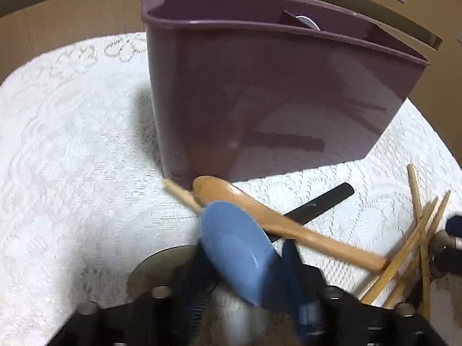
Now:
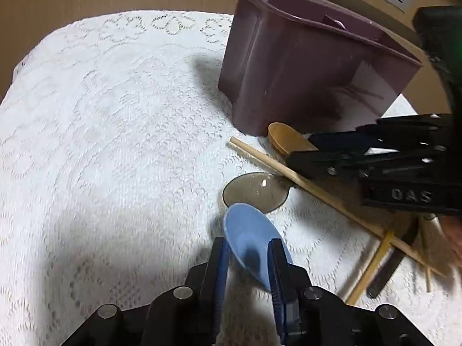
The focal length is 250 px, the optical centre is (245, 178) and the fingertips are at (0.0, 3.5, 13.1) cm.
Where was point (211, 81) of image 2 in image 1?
[150, 116]
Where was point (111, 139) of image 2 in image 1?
[32, 202]
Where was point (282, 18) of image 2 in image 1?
[162, 27]
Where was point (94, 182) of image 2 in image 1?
[12, 255]
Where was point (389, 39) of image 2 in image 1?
[383, 34]
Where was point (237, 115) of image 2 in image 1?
[164, 163]
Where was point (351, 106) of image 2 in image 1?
[343, 128]
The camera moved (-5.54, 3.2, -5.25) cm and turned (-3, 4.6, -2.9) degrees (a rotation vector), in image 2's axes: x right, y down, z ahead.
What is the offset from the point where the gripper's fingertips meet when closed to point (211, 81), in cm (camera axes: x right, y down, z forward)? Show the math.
Match in image 1: (150, 116)
Lens distortion: small
With the camera's turn undone = (150, 116) rotated by (3, -4.6, 2.9) degrees = (128, 94)
Shift in x = 128 - 211 = -83 px
Pixels from centre = 128 - 245 = -117 px
Depth = (focal length * move right - pixels from centre * move ahead) / shift = (250 * (-5.54) - (-117) * (-5.25)) / (-83) = (-1385 - 614.25) / (-83) = -1999.25 / (-83) = 24.1 cm
Right of the camera ~ -3.5 cm
Down from the camera ~ -10.0 cm
Offset = (right, down, depth) - fingertips = (-3.5, -10.0, 24.1) - (0.0, 3.5, 13.1) = (-3.5, -13.5, 11.0) cm
Between the fingers? no
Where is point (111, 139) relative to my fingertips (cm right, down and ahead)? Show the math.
Match in image 1: (32, 202)
Lens distortion: too large to triangulate
Depth by eye ~ 16.4 cm
Right of the camera ~ -9.9 cm
Down from the camera ~ -2.9 cm
Offset = (right, down, depth) - fingertips = (-9.9, -2.9, 16.4) - (0.0, 3.5, 13.1) = (-9.9, -6.4, 3.3) cm
Between the fingers? no
